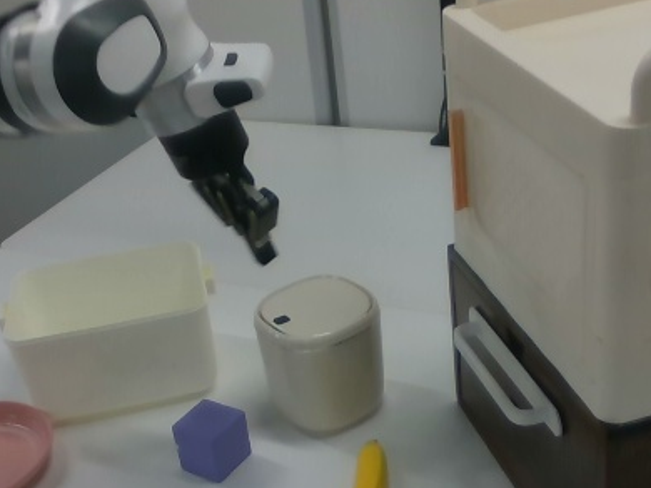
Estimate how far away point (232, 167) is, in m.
0.927
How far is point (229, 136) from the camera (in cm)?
91.5
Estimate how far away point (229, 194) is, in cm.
95.6
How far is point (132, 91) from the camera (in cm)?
79.2
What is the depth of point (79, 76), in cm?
76.3
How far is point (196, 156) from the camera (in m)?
0.912
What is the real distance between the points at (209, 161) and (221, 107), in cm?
5.6
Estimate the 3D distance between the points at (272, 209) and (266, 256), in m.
0.078
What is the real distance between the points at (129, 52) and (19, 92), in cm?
9.2
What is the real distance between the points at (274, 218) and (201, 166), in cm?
9.1
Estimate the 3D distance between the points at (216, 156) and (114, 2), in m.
0.173
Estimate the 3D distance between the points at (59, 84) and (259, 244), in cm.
29.6
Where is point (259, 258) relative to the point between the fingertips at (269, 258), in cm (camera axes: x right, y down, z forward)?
-1.0, 0.1, -1.3
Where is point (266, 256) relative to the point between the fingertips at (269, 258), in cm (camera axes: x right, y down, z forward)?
-0.3, 0.0, -2.0
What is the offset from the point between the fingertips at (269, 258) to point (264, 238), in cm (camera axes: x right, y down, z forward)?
-0.4, -1.8, -2.5
